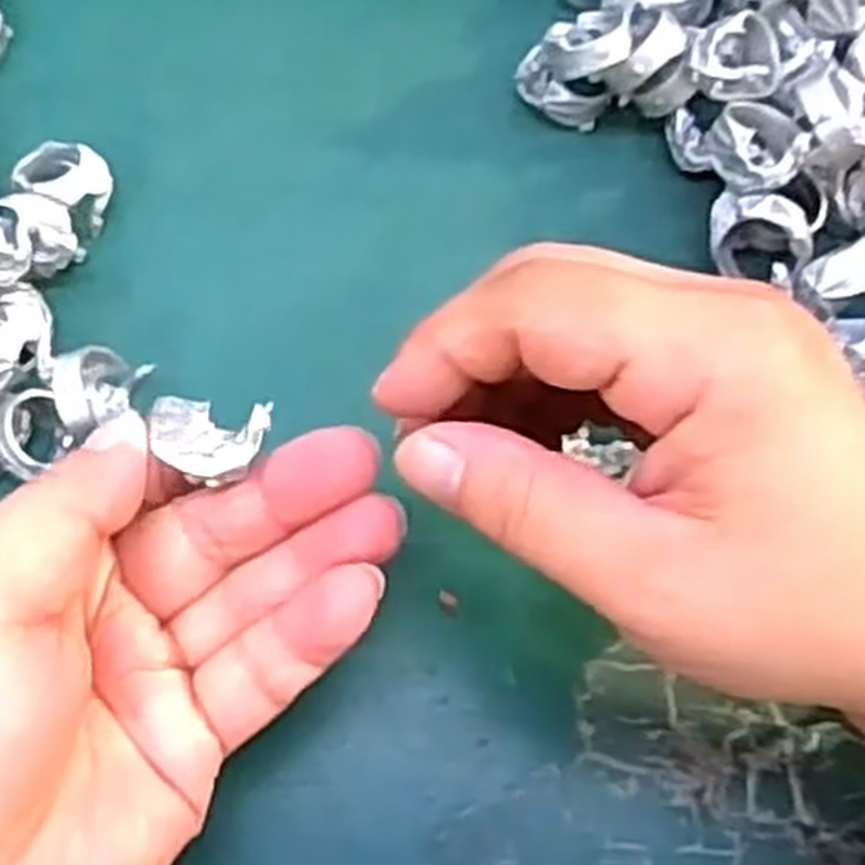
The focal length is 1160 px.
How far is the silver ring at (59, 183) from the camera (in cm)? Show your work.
Opposite edges: (20, 159), (102, 226)
Physical size ~ 3.0 cm
Apparent size = sqrt((102 - 20)**2 + (226 - 159)**2) = 106 px
Depth = focal length * physical size / apparent size = 1160 * 3.0 / 106 = 32.8 cm
